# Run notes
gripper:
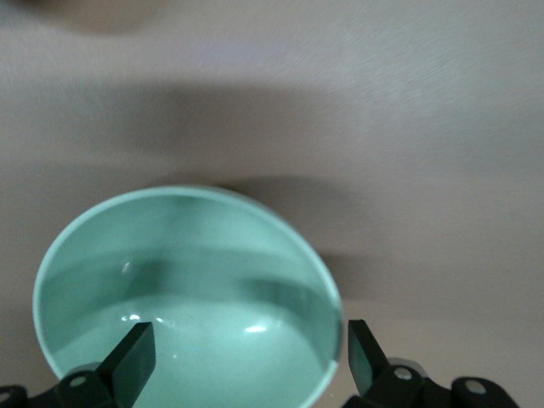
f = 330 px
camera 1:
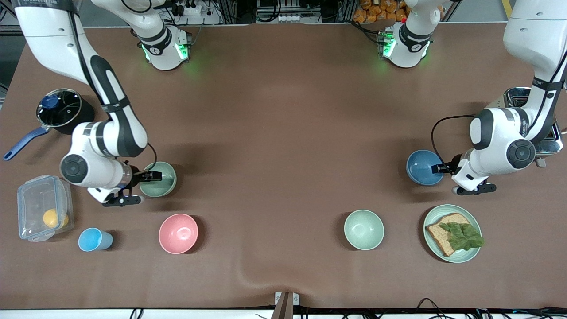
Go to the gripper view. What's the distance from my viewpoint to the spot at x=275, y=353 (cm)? 18.2
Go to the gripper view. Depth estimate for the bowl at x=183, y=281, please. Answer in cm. 18.9
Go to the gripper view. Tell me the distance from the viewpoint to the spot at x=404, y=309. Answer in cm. 19.3
